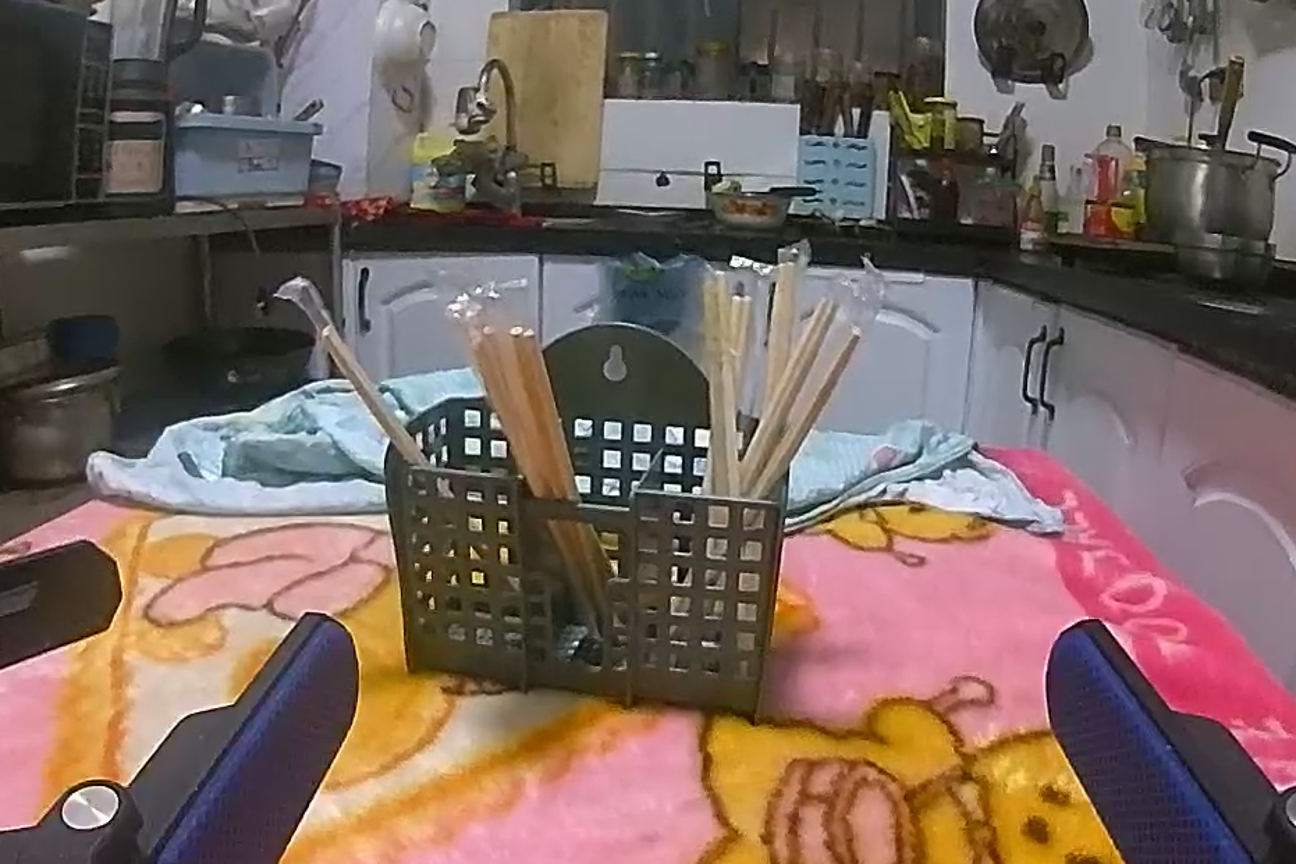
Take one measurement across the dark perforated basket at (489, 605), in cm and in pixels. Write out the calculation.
Physical size: about 13.2 cm
Edges: (562, 688), (595, 417)
Size in pixels = sqrt((595 - 562)^2 + (688 - 417)^2) = 273 px
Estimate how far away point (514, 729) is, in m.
0.341
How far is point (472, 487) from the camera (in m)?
0.357
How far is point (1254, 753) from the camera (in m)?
0.308
